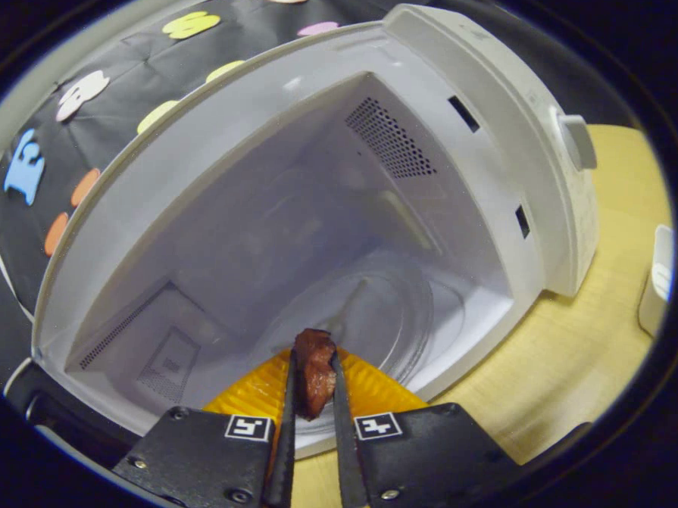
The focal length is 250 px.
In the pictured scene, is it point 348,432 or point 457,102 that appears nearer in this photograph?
point 348,432

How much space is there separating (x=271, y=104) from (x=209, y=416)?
11.7cm

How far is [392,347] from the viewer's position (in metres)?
0.195

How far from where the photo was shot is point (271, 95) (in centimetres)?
6.0

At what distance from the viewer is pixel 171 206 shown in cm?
6.3

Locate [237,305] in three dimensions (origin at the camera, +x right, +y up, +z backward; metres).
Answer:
(-0.141, -0.083, -0.313)

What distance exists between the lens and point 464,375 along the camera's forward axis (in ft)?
0.534

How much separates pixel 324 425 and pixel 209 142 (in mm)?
220

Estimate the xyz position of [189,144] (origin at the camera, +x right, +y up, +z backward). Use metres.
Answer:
(-0.045, 0.039, -0.057)

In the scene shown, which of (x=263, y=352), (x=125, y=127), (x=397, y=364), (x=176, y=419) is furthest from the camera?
(x=125, y=127)

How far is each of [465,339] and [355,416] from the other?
5.04 inches

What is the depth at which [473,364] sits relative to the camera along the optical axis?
159mm

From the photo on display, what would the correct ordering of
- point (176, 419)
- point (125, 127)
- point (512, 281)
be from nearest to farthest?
point (176, 419) < point (512, 281) < point (125, 127)

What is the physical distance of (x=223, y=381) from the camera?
20.7 cm

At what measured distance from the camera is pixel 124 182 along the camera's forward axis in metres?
0.053

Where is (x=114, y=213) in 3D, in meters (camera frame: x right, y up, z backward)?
(-0.075, 0.017, -0.054)

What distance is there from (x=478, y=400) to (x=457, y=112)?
8.69 inches

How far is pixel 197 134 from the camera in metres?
0.057

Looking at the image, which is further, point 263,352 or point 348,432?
point 263,352

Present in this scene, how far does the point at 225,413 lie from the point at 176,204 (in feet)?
0.283

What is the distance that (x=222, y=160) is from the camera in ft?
0.210
